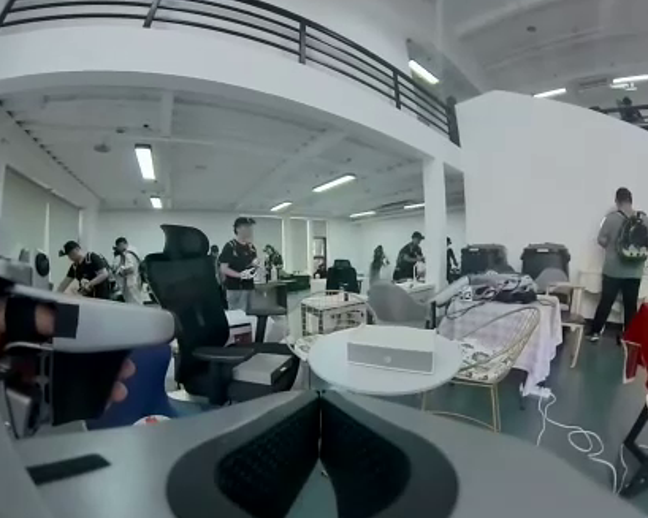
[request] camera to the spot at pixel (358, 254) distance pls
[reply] 6448 mm
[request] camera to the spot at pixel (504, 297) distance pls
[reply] 1327 mm
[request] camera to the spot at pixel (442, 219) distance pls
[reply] 3333 mm
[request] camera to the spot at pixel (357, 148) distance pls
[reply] 3618 mm
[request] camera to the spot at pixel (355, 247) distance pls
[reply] 6486 mm
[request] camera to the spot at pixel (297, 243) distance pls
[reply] 6272 mm
